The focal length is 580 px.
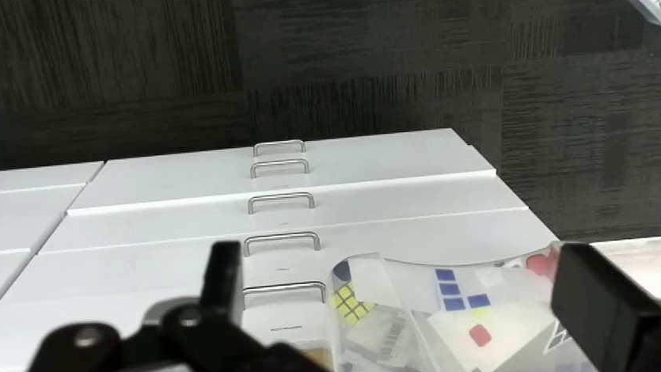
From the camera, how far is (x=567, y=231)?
1.600 metres

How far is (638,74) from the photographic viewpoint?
1445mm

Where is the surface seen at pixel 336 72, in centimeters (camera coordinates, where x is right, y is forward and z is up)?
(1.3, 137.0, 26.5)

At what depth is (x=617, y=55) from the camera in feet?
4.665

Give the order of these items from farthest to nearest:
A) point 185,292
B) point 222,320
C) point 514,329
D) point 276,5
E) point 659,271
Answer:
point 659,271 → point 276,5 → point 185,292 → point 514,329 → point 222,320

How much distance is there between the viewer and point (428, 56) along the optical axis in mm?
1376

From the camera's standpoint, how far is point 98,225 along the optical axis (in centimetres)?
96.9

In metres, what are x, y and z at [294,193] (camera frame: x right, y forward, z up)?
(-0.064, 1.004, -0.013)

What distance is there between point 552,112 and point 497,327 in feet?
3.657

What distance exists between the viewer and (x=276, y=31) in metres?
1.318

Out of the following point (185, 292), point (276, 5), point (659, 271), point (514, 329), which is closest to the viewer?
point (514, 329)

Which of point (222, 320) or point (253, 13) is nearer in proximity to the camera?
point (222, 320)

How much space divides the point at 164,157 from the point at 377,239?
0.634 m

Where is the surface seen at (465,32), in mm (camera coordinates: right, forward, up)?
(304, 1363, 349)

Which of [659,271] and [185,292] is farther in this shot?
[659,271]

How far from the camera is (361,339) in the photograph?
1.538 feet

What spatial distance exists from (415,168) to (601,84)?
620mm

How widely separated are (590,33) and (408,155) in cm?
56.5

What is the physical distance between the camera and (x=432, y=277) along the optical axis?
0.499 m

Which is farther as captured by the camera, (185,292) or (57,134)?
(57,134)

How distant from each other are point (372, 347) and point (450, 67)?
1.040 meters

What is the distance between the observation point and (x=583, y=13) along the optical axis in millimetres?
1375

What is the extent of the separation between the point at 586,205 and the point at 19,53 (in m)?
1.446
